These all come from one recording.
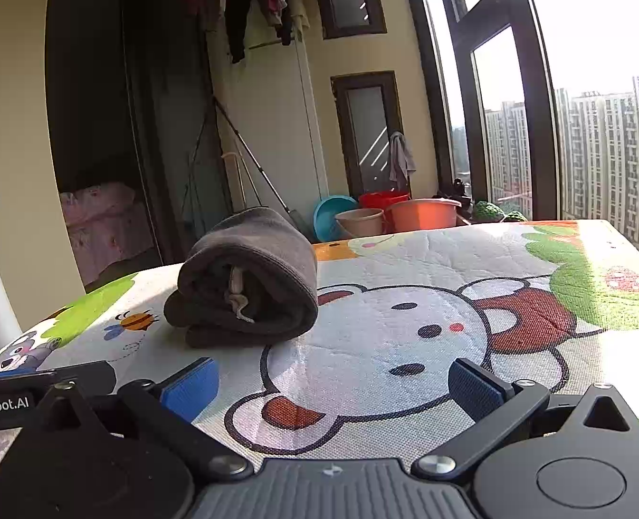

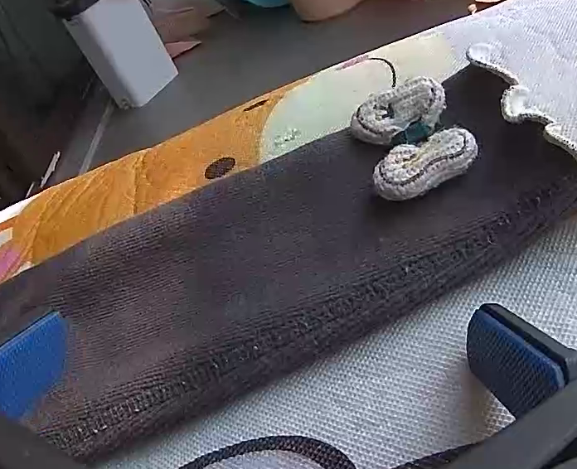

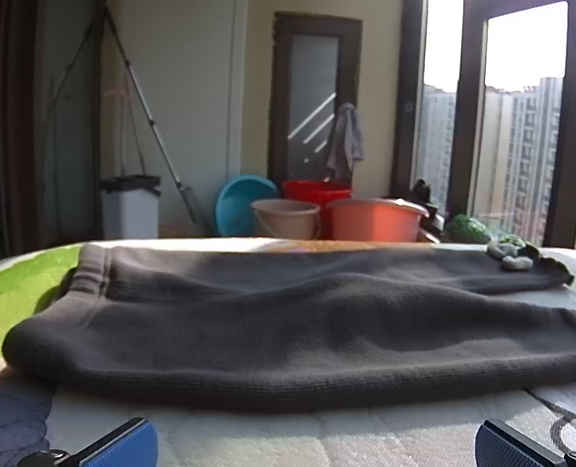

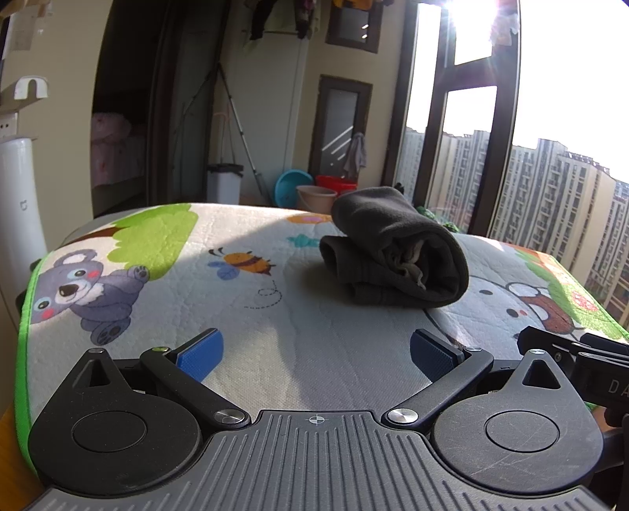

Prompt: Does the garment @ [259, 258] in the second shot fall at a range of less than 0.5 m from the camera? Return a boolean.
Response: true

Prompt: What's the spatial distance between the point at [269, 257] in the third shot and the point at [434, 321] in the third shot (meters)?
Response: 0.17 m

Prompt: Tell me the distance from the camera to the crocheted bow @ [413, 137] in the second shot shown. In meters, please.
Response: 0.20 m

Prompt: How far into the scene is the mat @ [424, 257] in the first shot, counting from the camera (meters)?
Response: 0.39 m

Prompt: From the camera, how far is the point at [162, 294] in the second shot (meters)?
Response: 0.21 m

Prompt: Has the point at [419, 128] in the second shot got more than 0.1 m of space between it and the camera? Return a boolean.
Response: true

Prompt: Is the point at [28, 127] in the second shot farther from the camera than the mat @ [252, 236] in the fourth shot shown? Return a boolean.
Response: true

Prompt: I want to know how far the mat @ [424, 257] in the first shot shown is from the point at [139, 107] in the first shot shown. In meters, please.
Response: 1.61 m

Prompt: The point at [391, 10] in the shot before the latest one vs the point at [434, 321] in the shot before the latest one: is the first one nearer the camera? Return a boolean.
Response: false

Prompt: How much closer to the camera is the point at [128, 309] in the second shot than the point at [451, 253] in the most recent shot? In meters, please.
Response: 0.05 m

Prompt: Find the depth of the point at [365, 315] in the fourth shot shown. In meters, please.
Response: 0.25 m

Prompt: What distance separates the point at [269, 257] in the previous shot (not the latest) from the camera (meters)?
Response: 0.44 m

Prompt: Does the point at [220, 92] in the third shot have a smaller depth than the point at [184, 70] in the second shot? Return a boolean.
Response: false

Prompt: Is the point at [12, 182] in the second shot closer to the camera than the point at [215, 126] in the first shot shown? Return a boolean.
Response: true

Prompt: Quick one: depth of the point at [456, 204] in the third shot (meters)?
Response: 1.89 m

